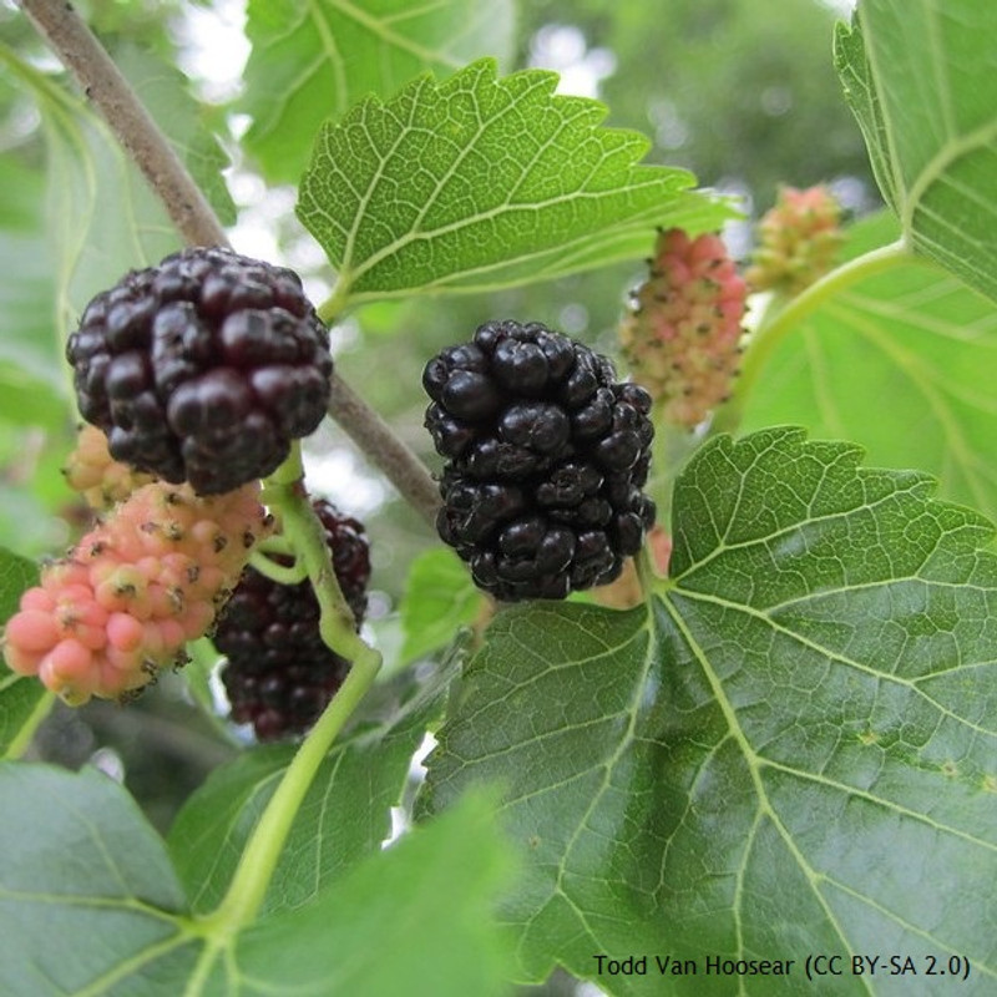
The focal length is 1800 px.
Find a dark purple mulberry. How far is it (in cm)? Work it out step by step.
Location: (537, 461)
Opposite edges: (500, 322), (572, 588)
Size in the image = √((572 - 500)² + (588 - 322)²) = 276 px
Physical size ≈ 2.0 cm
Distance = focal length · physical size / size in the image = 1800 · 2.0 / 276 = 13.0 cm
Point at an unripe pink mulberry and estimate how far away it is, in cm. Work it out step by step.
Location: (687, 325)
Opposite edges: (679, 423), (699, 236)
Size in the image = √((699 - 679)² + (423 - 236)²) = 188 px
Physical size ≈ 1.6 cm
Distance = focal length · physical size / size in the image = 1800 · 1.6 / 188 = 15.3 cm
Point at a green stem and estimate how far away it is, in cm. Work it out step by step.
Location: (328, 724)
Opposite edges: (249, 922), (298, 448)
Size in the image = √((298 - 249)² + (922 - 448)²) = 477 px
Physical size ≈ 3.3 cm
Distance = focal length · physical size / size in the image = 1800 · 3.3 / 477 = 12.5 cm
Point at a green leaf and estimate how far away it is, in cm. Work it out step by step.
Location: (485, 187)
Opposite edges: (302, 195), (720, 202)
Size in the image = √((720 - 302)² + (202 - 195)²) = 418 px
Physical size ≈ 3.2 cm
Distance = focal length · physical size / size in the image = 1800 · 3.2 / 418 = 13.8 cm
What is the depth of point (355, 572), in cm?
14.9
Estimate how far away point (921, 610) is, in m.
0.132
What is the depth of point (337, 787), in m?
0.140
